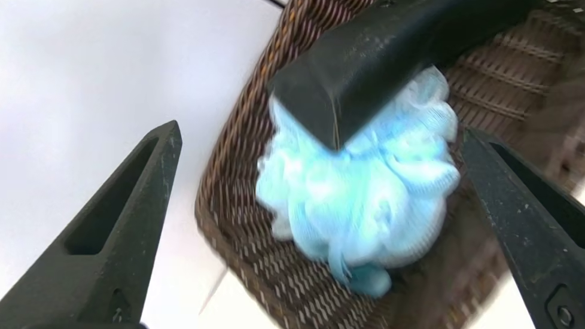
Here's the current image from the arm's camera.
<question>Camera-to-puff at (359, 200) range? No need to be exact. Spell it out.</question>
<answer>Twenty-four centimetres.</answer>
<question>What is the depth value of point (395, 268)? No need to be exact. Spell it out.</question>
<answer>Thirty centimetres.</answer>
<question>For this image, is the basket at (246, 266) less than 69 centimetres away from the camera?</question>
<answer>Yes.</answer>
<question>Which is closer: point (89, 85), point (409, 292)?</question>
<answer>Point (89, 85).</answer>
